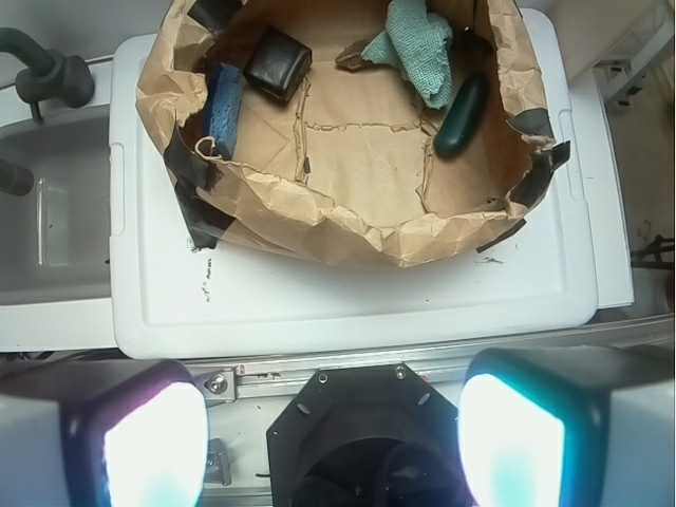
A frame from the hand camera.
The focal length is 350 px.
How much distance separates the camera from the spot at (426,192)? Roughly is fine. Use a full sentence.
The distance between the lens and the spot at (426,192) is 290 millimetres.
Depth reading at the blue cloth? Roughly is fine. Use a full sentence.
The image puts the blue cloth at a depth of 249 millimetres.
